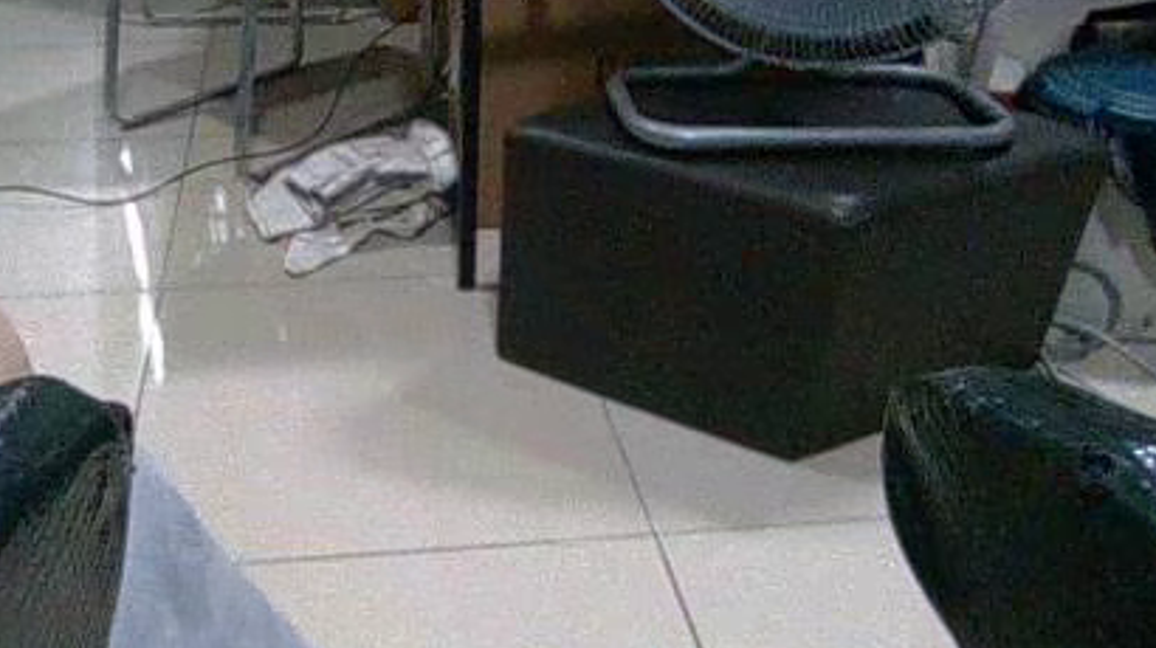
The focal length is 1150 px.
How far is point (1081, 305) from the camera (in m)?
1.296
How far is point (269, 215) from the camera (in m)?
1.592
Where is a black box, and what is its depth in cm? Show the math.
Position in the image: (898, 257)
Endpoints: (796, 455), (802, 156)
Apparent span = sqrt((802 - 796)**2 + (455 - 156)**2) = 299 px
Actual span ~ 30.0 cm
Depth = focal length * actual span / apparent span = 1150 * 30.0 / 299 = 115.4 cm
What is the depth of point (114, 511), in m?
0.097
